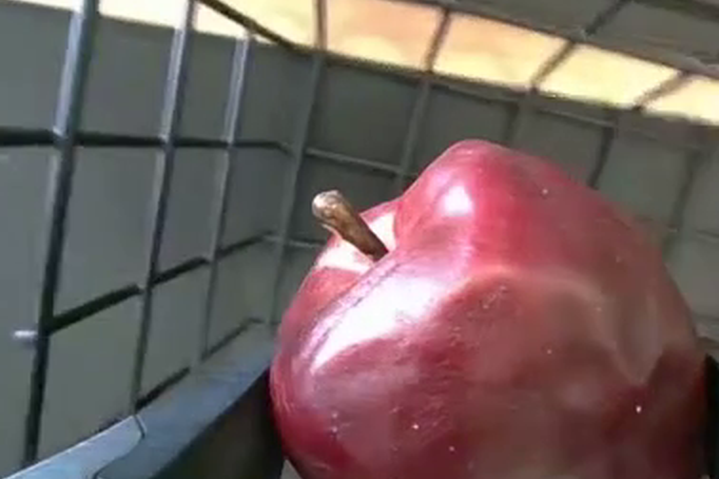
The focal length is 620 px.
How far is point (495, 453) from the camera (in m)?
0.08
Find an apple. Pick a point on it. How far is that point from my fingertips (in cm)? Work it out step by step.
Where the fingertips would meet: at (510, 377), depth ≈ 10.9 cm
Apple: at (487, 384), depth ≈ 7.4 cm
Forward = object depth − fingertip depth = 7.4 − 10.9 = -3.5 cm
Right of the fingertips ≈ -0.6 cm
Down from the fingertips ≈ -0.5 cm
Straight-line distance = √(forward² + right² + down²) = √((-3.5)² + (-0.6)² + (-0.5)²) = 3.6 cm
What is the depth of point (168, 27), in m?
0.17
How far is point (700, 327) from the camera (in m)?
0.21
